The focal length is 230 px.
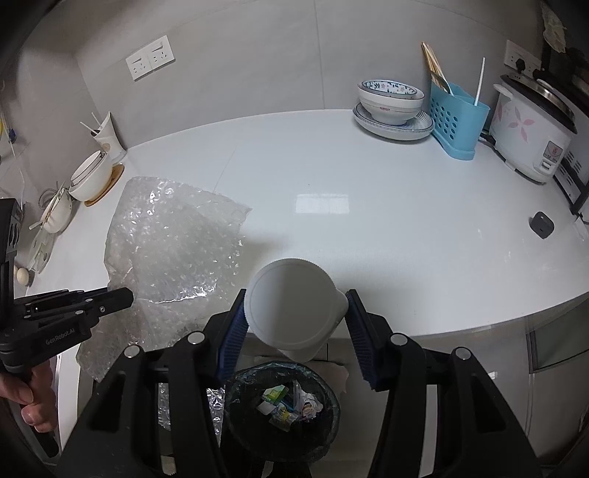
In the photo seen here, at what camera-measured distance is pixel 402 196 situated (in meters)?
0.33

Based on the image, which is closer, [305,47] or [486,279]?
[486,279]

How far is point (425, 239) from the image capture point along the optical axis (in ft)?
0.91

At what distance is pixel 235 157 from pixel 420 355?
0.46m

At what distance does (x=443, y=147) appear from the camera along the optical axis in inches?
15.35

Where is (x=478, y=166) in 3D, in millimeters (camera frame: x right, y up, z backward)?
(382, 157, -356)

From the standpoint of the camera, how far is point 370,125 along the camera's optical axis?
0.40 metres

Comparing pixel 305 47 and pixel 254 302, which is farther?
pixel 305 47

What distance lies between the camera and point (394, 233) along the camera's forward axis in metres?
0.29

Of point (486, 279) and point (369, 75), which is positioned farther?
point (369, 75)

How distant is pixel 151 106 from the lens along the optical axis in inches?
19.81

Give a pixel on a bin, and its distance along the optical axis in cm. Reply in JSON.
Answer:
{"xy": [281, 404], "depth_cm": 57.8}

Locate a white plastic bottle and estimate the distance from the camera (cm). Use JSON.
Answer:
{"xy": [294, 305], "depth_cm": 8.3}

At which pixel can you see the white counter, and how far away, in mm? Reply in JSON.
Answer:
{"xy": [368, 191], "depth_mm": 337}

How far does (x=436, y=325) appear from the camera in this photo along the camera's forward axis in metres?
0.21

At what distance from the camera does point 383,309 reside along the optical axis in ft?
0.77

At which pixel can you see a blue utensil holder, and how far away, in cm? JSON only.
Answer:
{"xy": [458, 117], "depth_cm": 31.1}

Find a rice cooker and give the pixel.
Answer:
[533, 128]

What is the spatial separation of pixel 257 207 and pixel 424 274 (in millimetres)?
257

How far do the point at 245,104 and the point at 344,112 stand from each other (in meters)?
0.27

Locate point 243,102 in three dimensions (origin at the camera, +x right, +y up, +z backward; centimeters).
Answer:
(-15.1, 37.2, -51.9)

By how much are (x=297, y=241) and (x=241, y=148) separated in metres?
0.28
